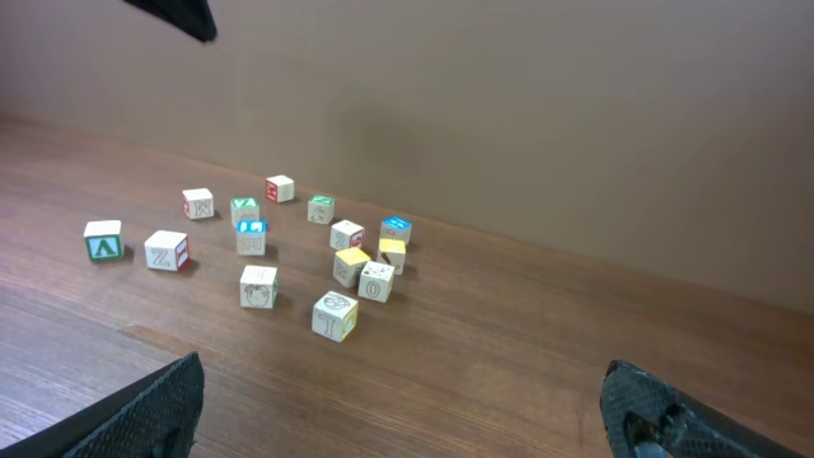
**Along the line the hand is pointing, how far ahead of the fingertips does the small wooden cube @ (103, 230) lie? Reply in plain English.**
Only counting the approach direction, the small wooden cube @ (103, 230) is forward of the fingertip plane by 0.306 meters.

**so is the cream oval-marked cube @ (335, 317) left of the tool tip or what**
Yes

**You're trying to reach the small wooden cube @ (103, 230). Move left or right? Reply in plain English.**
Relative to the end effector, the small wooden cube @ (103, 230) falls on the left.

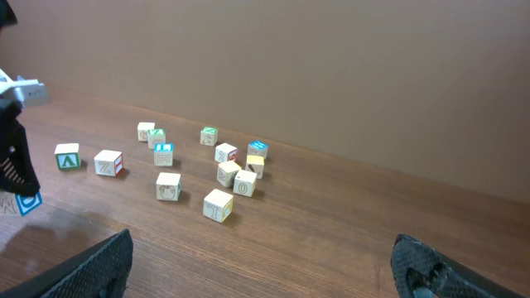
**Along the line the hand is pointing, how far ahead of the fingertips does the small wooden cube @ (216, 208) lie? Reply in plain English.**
Only counting the approach direction, the small wooden cube @ (216, 208) is forward of the fingertip plane by 0.220 meters.

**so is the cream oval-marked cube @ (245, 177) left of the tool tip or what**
Yes

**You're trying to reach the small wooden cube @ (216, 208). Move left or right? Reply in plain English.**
Relative to the end effector, the small wooden cube @ (216, 208) falls on the left.

